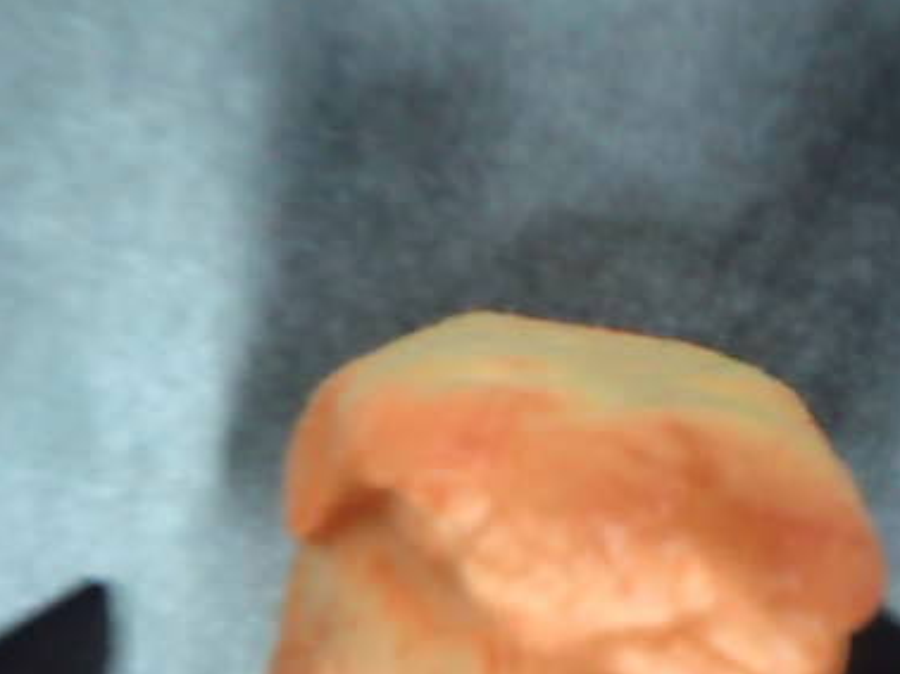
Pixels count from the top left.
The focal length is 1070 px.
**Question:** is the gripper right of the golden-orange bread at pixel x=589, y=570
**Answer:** nope

